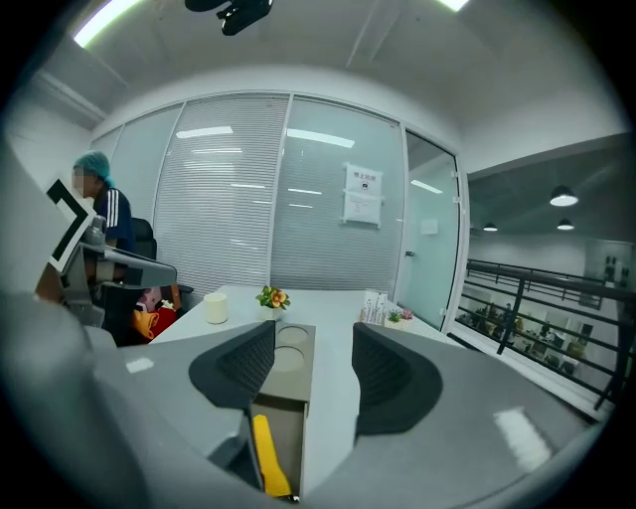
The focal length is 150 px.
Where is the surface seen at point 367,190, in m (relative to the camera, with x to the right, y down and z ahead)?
(0.400, -0.484, 1.107)

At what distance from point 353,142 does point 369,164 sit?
229 millimetres

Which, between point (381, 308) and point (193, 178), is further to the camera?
point (193, 178)

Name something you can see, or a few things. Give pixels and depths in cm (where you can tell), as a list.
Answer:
- box (290, 360): 27.6 cm
- knife (265, 459)

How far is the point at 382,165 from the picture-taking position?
3.660 feet

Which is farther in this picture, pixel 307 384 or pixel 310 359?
pixel 310 359

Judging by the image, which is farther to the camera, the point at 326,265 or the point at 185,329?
the point at 326,265

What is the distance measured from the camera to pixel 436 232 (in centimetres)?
130.2

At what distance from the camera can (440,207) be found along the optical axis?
4.218 ft

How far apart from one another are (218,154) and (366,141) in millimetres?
1215

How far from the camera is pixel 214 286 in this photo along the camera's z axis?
3.322 ft

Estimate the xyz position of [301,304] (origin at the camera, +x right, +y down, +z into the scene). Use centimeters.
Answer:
(-7.2, 25.9, 71.0)

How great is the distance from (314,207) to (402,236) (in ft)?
2.552

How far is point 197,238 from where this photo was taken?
0.967 metres

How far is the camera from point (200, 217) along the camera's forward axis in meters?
0.958

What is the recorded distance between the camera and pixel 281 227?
1063 millimetres

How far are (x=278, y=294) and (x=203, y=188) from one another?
3.494 feet

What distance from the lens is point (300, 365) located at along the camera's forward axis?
10.41 inches
